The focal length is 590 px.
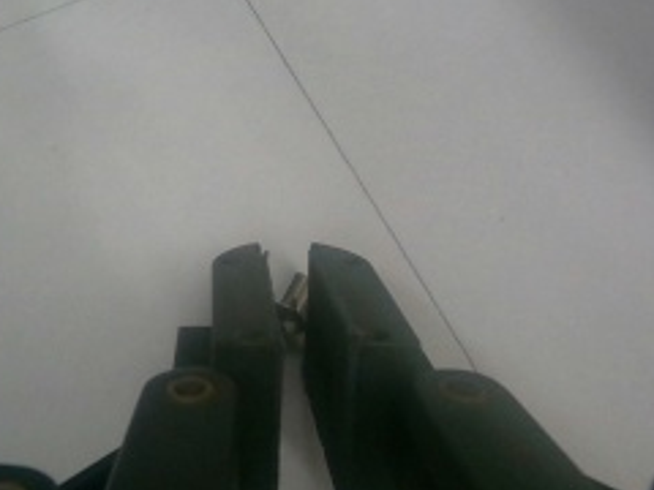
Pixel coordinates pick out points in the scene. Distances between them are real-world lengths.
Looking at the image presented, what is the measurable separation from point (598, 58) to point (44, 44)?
0.413ft

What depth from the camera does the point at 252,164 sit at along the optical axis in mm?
126

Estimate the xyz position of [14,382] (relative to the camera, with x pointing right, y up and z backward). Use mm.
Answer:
(-59, -26, -103)

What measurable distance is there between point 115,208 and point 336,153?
4.8cm

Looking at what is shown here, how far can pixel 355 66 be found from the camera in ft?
0.452

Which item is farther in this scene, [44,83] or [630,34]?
[630,34]

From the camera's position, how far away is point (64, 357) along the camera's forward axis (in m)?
0.106

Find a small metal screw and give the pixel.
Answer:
(290,300)

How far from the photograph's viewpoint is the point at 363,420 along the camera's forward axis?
7.2 cm

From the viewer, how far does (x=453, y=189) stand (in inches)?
5.11

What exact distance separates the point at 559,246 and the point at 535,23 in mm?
55

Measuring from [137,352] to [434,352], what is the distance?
56mm

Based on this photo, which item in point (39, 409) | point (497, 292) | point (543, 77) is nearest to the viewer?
point (39, 409)

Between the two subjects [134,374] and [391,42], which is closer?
[134,374]

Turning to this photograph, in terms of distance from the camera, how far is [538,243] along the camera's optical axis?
128 mm

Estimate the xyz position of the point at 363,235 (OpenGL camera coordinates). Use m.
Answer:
(0.007, 0.002, -0.124)

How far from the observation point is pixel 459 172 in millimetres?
131

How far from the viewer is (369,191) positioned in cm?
12.7
